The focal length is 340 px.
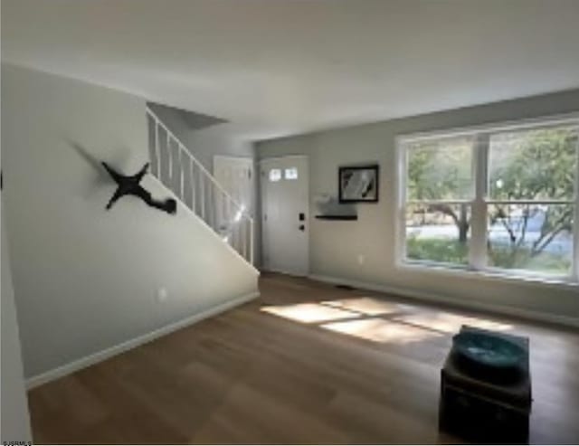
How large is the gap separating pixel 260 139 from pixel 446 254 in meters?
3.49

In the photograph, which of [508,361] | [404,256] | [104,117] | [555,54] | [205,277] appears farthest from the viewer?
[404,256]

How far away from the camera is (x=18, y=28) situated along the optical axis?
6.30 feet

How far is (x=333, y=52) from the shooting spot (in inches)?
91.8

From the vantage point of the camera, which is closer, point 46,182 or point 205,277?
point 46,182

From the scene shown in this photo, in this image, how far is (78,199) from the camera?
280cm

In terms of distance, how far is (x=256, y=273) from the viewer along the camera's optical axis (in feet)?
15.2

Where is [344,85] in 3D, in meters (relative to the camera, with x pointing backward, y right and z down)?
(-3.07, 0.49, -1.23)

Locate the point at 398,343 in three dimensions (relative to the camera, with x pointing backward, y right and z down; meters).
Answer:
(-3.20, 1.01, 1.12)

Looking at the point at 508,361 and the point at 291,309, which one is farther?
the point at 291,309

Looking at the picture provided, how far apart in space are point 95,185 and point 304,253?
3506 millimetres

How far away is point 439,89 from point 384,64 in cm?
95

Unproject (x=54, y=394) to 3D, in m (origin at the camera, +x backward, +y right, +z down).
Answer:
(-2.47, -1.69, 1.23)

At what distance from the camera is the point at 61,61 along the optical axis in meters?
2.41

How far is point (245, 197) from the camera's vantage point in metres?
5.93

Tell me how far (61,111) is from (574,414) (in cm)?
416

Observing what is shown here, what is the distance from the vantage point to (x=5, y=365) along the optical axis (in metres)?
0.89

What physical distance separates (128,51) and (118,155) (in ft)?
3.60

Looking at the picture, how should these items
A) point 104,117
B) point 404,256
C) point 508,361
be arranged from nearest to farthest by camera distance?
point 508,361
point 104,117
point 404,256

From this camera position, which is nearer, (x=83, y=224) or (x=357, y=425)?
(x=357, y=425)

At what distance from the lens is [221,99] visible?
340 cm

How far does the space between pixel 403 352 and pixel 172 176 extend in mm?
3611

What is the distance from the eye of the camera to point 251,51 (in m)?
2.29
